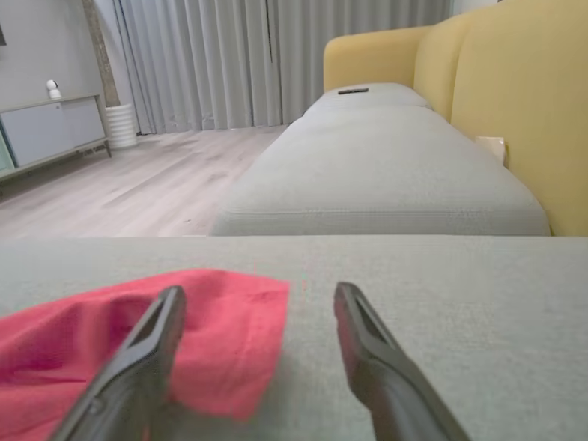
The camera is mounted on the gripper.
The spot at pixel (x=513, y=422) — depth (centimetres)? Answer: About 18.9 centimetres from the camera.
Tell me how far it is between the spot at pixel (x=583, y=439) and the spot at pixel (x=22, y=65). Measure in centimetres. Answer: Around 350.0 centimetres.
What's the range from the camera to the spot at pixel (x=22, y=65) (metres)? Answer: It's roughly 2.639 metres from the lens.
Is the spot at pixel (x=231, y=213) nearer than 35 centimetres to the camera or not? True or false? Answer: False.
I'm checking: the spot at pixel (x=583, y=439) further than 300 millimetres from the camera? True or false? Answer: False.
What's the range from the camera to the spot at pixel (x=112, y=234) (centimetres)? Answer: Looks like 148.9 centimetres.
